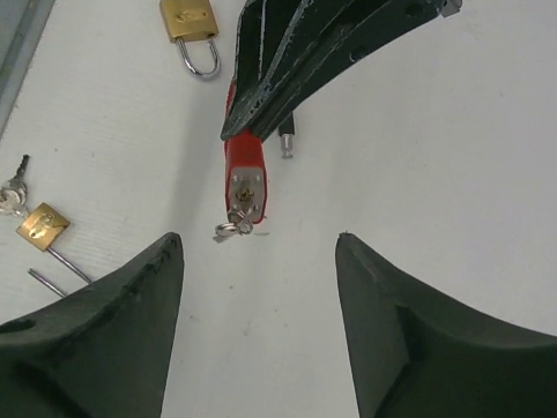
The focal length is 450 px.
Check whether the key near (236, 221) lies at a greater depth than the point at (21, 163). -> no
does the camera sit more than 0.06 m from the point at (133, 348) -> yes
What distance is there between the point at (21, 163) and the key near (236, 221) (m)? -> 0.239 m
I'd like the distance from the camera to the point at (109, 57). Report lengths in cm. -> 39.2 cm
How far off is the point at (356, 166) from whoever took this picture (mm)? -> 477 mm
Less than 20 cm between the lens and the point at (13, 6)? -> no
